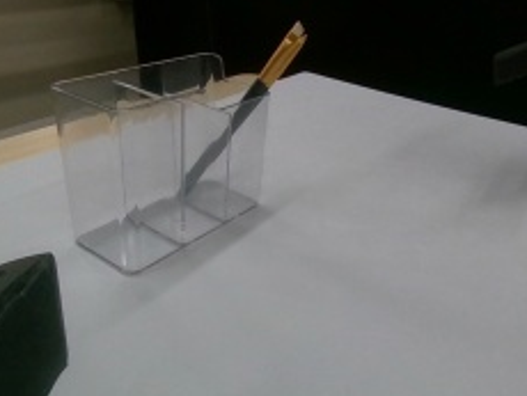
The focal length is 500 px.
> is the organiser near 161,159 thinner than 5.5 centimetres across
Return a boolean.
False
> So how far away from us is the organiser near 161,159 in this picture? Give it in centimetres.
Roughly 27.2 centimetres from the viewpoint.
